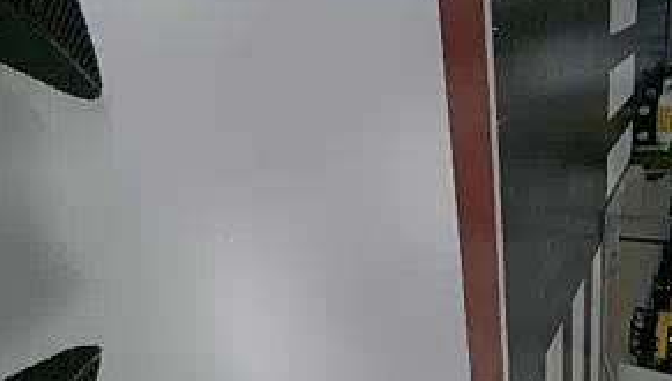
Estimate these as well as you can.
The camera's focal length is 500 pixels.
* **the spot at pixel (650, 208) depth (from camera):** 786.1 centimetres.
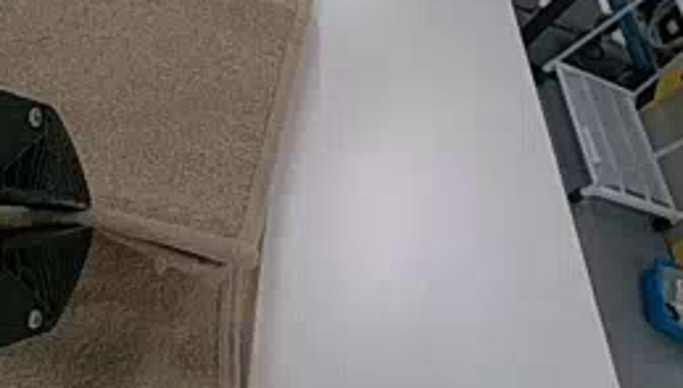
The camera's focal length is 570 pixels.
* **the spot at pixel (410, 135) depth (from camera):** 38.2 centimetres.
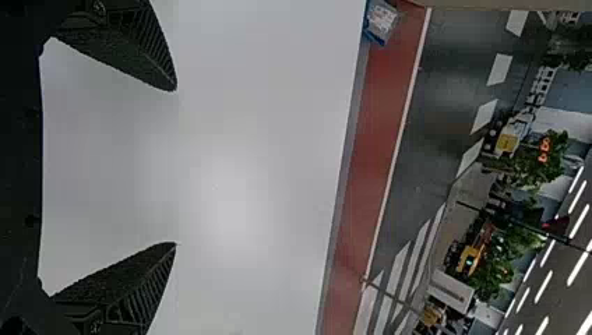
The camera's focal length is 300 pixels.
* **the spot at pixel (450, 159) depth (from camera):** 497.1 centimetres.
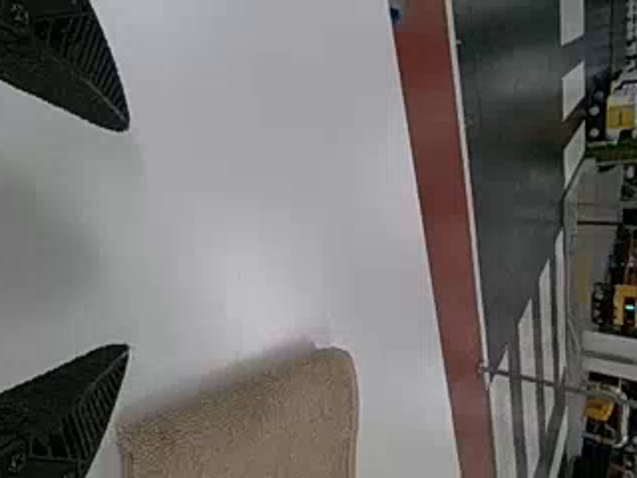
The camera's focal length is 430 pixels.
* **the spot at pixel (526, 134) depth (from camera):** 411.9 centimetres.
